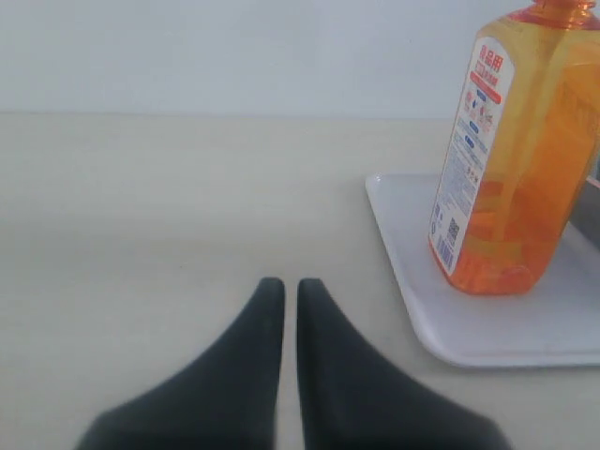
In this image, the bottle sits on the gripper's right.
In the tool frame, the up-or-down offset from the tool line to the bottle is 0.5 centimeters up.
The bottle is at a depth of 30.2 centimeters.
